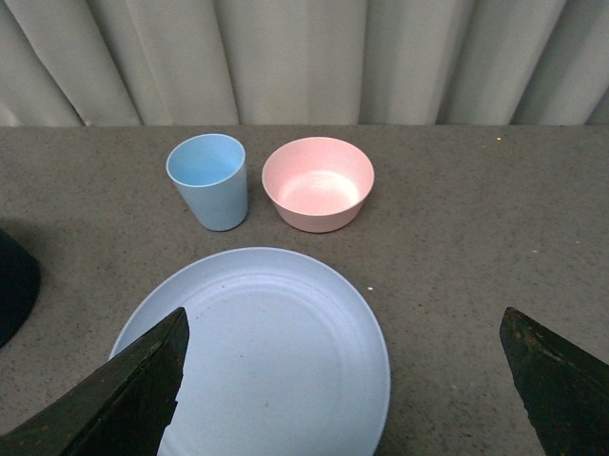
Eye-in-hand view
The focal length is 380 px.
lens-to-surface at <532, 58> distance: 45 cm
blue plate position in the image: <277, 343>
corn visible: NO
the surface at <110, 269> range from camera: 39 cm
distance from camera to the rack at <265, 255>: No rack in view
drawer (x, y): No drawer visible
